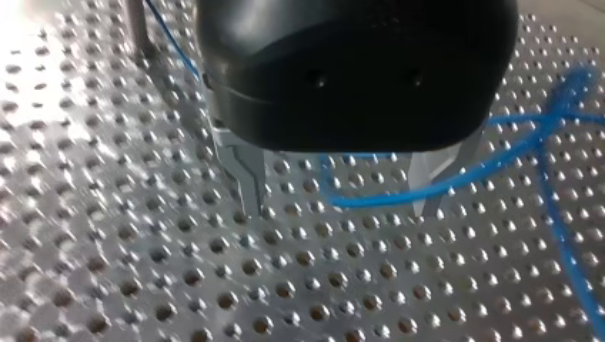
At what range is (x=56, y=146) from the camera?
0.236 m

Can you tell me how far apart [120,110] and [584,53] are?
0.370 metres

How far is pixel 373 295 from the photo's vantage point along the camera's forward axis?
0.735 feet

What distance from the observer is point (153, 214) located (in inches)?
8.87

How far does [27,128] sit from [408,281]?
0.730ft

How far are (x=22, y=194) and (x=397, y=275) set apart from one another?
19.7 centimetres

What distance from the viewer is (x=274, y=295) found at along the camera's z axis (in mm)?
215

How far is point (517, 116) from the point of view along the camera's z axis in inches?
12.34

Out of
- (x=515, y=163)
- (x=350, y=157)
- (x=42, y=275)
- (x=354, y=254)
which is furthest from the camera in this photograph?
(x=515, y=163)

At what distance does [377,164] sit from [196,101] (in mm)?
118

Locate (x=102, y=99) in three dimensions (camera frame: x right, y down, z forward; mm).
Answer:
(-121, -50, 256)

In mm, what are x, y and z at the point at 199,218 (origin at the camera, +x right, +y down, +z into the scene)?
(-57, 18, 228)

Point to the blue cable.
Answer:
[455, 183]

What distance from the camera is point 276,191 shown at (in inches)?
9.65

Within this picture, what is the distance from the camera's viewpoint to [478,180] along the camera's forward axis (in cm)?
27.6

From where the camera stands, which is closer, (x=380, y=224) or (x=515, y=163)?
(x=380, y=224)

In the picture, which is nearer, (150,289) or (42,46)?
(150,289)

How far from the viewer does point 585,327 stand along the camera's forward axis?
9.27 inches
